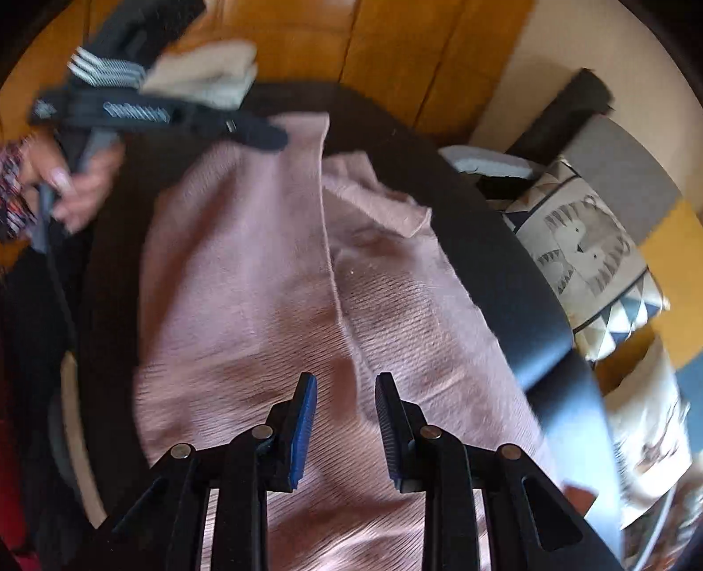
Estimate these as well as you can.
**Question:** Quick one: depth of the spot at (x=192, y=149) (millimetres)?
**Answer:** 318 mm.

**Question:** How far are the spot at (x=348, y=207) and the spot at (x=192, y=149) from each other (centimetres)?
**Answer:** 28 cm.

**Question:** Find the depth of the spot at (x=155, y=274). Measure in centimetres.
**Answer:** 16 cm.

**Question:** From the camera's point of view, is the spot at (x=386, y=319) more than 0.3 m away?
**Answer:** Nope.

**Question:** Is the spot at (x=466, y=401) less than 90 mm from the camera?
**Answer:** Nope.

